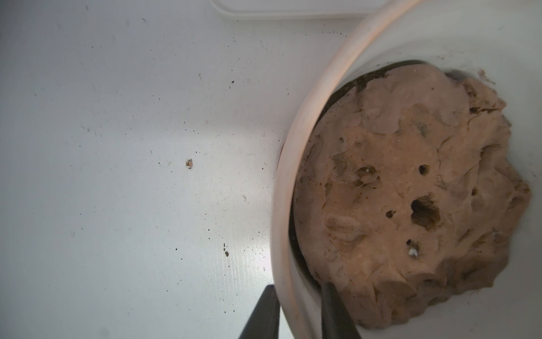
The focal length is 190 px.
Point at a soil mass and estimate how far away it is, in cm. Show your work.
Location: (410, 191)
Edges: (365, 86), (452, 295)
Apparent span = sqrt((452 - 365)**2 + (295 - 86)**2) = 226 px
Actual span ~ 14.7 cm
Distance from the camera = focal length * actual span / apparent span = 190 * 14.7 / 226 = 12.4 cm
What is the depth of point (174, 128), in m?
0.194
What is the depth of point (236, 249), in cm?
21.2
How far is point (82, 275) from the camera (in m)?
0.212
